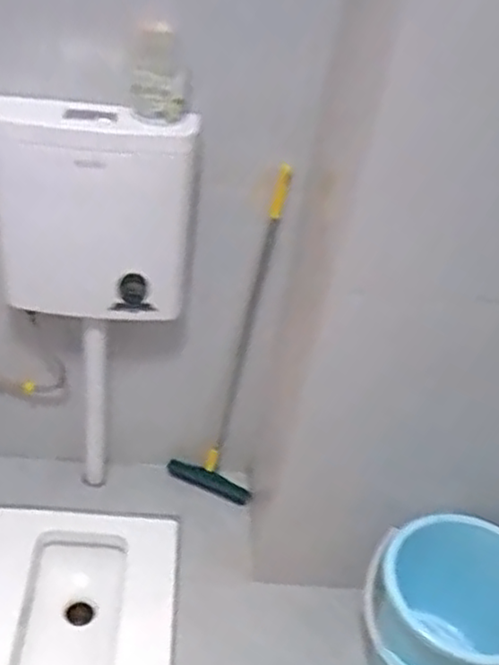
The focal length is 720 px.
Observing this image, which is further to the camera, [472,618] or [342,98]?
[472,618]

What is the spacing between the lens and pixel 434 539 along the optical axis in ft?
4.680

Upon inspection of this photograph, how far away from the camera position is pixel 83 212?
1291 millimetres

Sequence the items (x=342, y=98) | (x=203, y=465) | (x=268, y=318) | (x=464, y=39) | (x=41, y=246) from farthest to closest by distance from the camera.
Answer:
(x=203, y=465)
(x=268, y=318)
(x=41, y=246)
(x=342, y=98)
(x=464, y=39)

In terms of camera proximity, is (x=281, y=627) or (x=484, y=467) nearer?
(x=484, y=467)

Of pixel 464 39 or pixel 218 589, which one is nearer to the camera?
pixel 464 39

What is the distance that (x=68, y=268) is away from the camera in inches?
52.28

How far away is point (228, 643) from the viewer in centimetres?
147.5

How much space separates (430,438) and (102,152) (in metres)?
0.788

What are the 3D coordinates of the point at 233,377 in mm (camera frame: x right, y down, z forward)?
(-37, 102, 1587)

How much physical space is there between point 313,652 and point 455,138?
1.025 meters

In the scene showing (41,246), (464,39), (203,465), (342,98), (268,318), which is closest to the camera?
(464,39)

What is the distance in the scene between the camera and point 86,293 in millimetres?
1339

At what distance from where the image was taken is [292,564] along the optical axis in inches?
65.25

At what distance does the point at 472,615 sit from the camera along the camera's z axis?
137.6 cm

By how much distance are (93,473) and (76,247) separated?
0.615m

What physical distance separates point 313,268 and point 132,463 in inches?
27.11

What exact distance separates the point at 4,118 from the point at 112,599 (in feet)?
3.348

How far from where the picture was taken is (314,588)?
62.03 inches

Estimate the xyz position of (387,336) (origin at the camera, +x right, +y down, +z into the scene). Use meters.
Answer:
(0.240, 0.012, 1.291)

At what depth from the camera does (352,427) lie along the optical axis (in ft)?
4.859

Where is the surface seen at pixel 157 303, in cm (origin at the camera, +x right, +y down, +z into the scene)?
(-17.2, -5.0, 134.2)

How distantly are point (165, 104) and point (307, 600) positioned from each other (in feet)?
3.426
